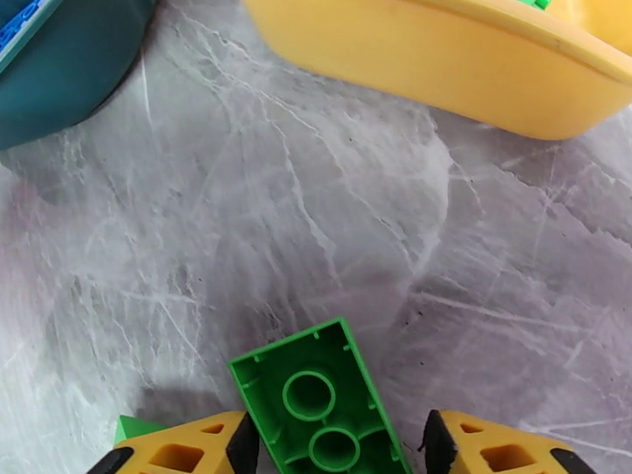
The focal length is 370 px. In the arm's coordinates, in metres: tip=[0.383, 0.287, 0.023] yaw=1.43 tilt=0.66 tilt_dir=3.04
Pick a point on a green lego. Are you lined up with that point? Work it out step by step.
Green lego: at (329, 415)
Spot straight below the gripper: (346, 427)
Gap right in the image ~ -0.004 m
Gap up in the image ~ 0.006 m
Image right, in the arm's axes = (cos(yaw), sin(yaw)) = (cos(1.43), sin(1.43)) = (0.140, 0.990)
Image up, in the arm's axes = (-sin(yaw), cos(yaw)) = (-0.990, 0.140)
Move = gap right * image right + gap up * image up = -0.004 * (0.140, 0.990) + 0.006 * (-0.990, 0.140) = (-0.006, -0.003) m
Goal = tip + move = (0.383, 0.287) + (-0.006, -0.003) = (0.377, 0.284) m
Distance to move = sqrt((-0.006)**2 + (-0.003)**2) = 0.007 m
Lined up (within 0.02 m)? 0.007 < 0.02, so yes
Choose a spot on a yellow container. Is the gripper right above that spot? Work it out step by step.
Yellow container: at (469, 73)
Spot straight below the gripper: (346, 427)
Gap right in the image ~ 0.034 m
Gap up in the image ~ 0.090 m
Image right, in the arm's axes = (cos(yaw), sin(yaw)) = (cos(1.43), sin(1.43)) = (0.140, 0.990)
Image up, in the arm's axes = (-sin(yaw), cos(yaw)) = (-0.990, 0.140)
Move = gap right * image right + gap up * image up = 0.034 * (0.140, 0.990) + 0.090 * (-0.990, 0.140) = (-0.084, 0.046) m
Goal = tip + move = (0.383, 0.287) + (-0.084, 0.046) = (0.299, 0.333) m
Distance to move = sqrt((-0.084)**2 + 0.046**2) = 0.096 m
Lined up (within 0.02 m)? 0.096 >= 0.02, so no
